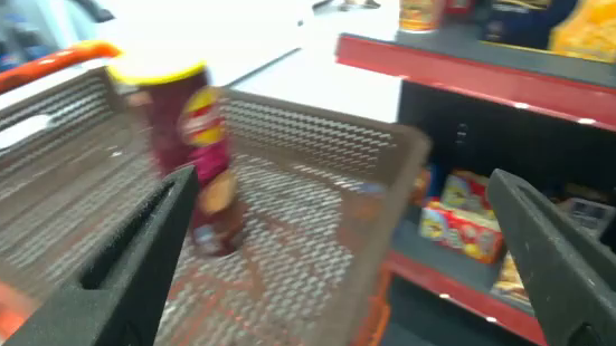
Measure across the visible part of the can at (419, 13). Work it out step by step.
Actual span ≈ 5.7 cm
Endpoints: (399, 13), (442, 13)
Span in the image = 442 − 399 = 43 px
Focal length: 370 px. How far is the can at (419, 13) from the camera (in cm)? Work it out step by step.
Depth = focal length × actual span ÷ span in the image = 370 × 5.7 ÷ 43 = 49.0 cm
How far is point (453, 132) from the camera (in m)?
0.712
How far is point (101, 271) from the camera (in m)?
0.083
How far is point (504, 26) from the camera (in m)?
0.464
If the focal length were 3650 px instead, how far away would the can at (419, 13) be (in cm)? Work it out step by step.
Depth = focal length × actual span ÷ span in the image = 3650 × 5.7 ÷ 43 = 483.8 cm
